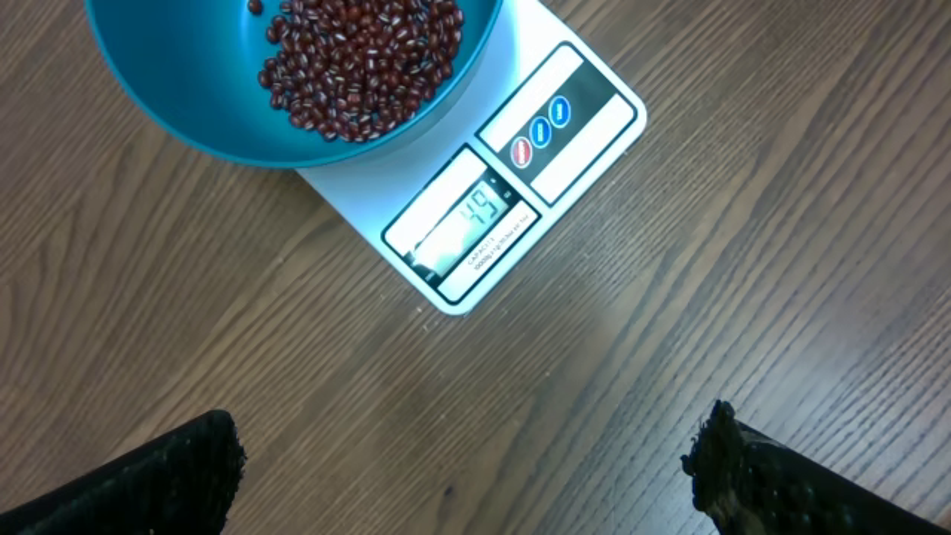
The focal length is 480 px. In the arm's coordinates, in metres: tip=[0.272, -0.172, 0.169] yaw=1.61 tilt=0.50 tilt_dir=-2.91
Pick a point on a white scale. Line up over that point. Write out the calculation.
White scale: at (453, 199)
Going straight down, the gripper lands at: (508, 339)
Error right in the image ~ -0.028 m
Error up in the image ~ 0.075 m
Image right, in the arm's axes = (cos(yaw), sin(yaw)) = (cos(1.61), sin(1.61)) = (-0.039, 0.999)
Image up, in the arm's axes = (-sin(yaw), cos(yaw)) = (-0.999, -0.039)
Move = error right * image right + error up * image up = -0.028 * (-0.039, 0.999) + 0.075 * (-0.999, -0.039) = (-0.074, -0.031) m
Goal = tip + move = (0.272, -0.172) + (-0.074, -0.031) = (0.198, -0.203) m
Length of the move = sqrt((-0.074)**2 + (-0.031)**2) = 0.080 m
Lined up already (within 0.02 m)? 0.080 >= 0.02, so no
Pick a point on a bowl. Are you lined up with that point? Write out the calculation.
Bowl: at (186, 49)
Going straight down, the gripper lands at: (508, 339)
Error right in the image ~ -0.149 m
Error up in the image ~ 0.140 m
Image right, in the arm's axes = (cos(yaw), sin(yaw)) = (cos(1.61), sin(1.61)) = (-0.039, 0.999)
Image up, in the arm's axes = (-sin(yaw), cos(yaw)) = (-0.999, -0.039)
Move = error right * image right + error up * image up = -0.149 * (-0.039, 0.999) + 0.140 * (-0.999, -0.039) = (-0.134, -0.154) m
Goal = tip + move = (0.272, -0.172) + (-0.134, -0.154) = (0.138, -0.326) m
Length of the move = sqrt((-0.134)**2 + (-0.154)**2) = 0.204 m
Lined up (within 0.02 m)? 0.204 >= 0.02, so no
